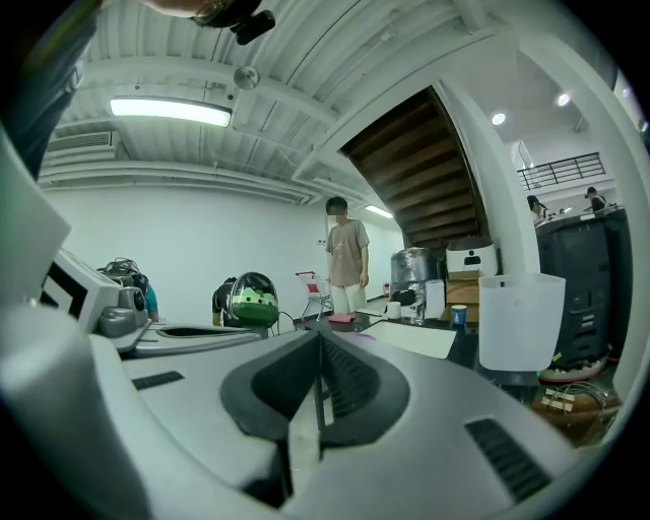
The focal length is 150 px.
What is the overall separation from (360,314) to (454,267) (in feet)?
3.764

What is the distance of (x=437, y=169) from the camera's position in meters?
1.508

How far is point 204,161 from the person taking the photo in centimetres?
174.6

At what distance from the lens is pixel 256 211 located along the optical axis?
2369 mm

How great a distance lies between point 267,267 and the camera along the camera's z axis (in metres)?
2.377

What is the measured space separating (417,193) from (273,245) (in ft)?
7.853

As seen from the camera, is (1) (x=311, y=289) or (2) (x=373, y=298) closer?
(1) (x=311, y=289)

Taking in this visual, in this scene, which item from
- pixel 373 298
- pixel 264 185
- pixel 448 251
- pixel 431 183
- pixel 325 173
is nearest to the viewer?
pixel 448 251

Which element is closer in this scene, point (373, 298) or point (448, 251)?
point (448, 251)

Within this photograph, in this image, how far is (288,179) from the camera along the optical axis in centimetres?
243.4

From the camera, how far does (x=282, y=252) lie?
2572mm

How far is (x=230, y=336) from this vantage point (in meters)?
0.107

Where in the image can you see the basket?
(521, 319)

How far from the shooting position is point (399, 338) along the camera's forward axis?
0.606m

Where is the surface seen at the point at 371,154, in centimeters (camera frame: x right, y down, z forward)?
(65.7, -135.3, 179.7)

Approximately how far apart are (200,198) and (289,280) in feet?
6.330

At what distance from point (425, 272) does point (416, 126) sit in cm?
172.4

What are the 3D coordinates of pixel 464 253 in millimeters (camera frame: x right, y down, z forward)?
(1396, -20, 1188)
